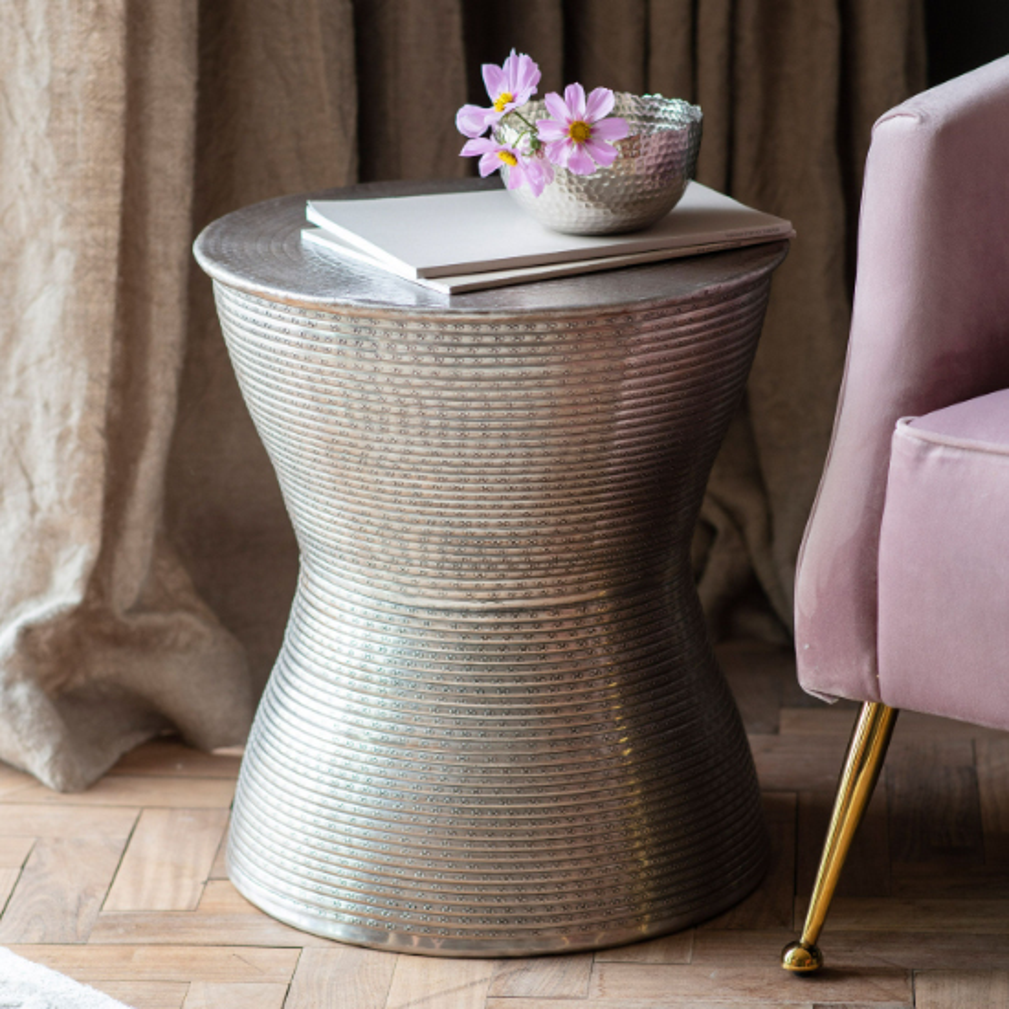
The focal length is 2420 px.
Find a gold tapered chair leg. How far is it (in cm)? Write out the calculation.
Position in the image: (842, 828)
Opposite edges: (797, 973), (881, 705)
Size in the image = sqrt((881 - 797)^2 + (973 - 705)^2) = 281 px
Actual size: about 17.4 cm
Depth = focal length * actual size / size in the image = 2420 * 17.4 / 281 = 149.9 cm
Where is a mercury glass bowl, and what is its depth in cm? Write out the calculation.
Position in the image: (628, 177)
Opposite edges: (529, 213), (699, 131)
Size in the image = sqrt((699 - 529)^2 + (213 - 131)^2) = 189 px
Actual size: about 11.7 cm
Depth = focal length * actual size / size in the image = 2420 * 11.7 / 189 = 149.8 cm
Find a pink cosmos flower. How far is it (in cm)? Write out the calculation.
Position in the image: (514, 162)
Opposite edges: (466, 144), (549, 180)
Size in the image = sqrt((549 - 466)^2 + (180 - 144)^2) = 90 px
Actual size: about 5.5 cm
Depth = focal length * actual size / size in the image = 2420 * 5.5 / 90 = 147.9 cm
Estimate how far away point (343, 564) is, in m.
1.546
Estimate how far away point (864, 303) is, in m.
1.430
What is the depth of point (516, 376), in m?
1.422
